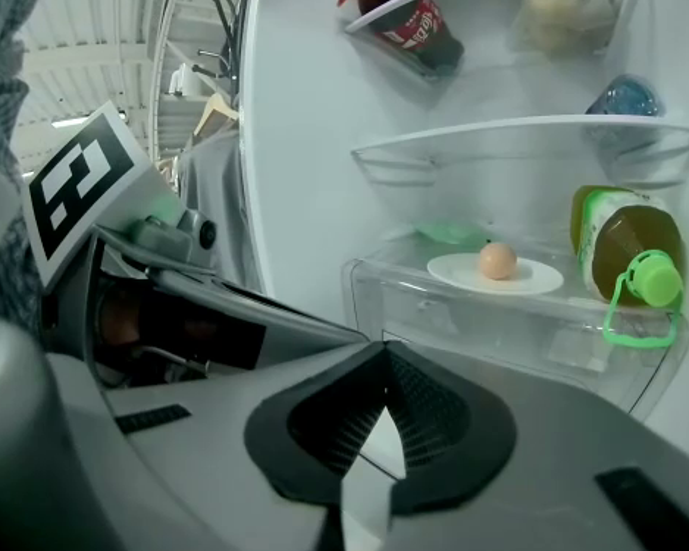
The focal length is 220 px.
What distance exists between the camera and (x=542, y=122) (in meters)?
0.114

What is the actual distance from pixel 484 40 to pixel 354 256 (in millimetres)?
538

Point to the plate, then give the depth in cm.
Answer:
[535, 276], 19.7 cm

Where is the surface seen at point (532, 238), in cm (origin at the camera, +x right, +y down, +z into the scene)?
(36.7, -6.1, 33.6)

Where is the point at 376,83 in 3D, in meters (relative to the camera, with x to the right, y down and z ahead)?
(0.042, -0.320, 0.285)

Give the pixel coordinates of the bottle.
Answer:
(626,241)

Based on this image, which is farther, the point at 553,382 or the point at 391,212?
the point at 391,212

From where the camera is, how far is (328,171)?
0.906ft

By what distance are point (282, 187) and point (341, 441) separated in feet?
0.792

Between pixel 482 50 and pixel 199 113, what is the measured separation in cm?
83.1

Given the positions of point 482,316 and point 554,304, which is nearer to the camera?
point 554,304

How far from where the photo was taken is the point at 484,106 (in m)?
0.318

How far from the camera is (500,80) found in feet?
0.882

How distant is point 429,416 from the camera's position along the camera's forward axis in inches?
3.07

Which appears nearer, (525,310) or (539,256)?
(525,310)

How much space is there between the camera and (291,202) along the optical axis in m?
0.255

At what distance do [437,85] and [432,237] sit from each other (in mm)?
368

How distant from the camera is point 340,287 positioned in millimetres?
338

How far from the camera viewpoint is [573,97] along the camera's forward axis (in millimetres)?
184
